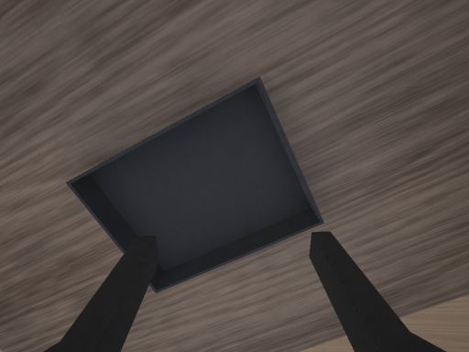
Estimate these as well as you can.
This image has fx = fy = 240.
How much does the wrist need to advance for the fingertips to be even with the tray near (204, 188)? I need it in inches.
3.1 in
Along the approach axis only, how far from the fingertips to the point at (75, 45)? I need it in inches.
3.2 in
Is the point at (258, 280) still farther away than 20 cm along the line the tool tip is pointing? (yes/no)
no
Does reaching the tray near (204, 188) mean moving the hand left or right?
left
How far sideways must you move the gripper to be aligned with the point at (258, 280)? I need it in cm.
right by 2.3 cm
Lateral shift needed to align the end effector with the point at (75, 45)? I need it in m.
left by 0.097 m
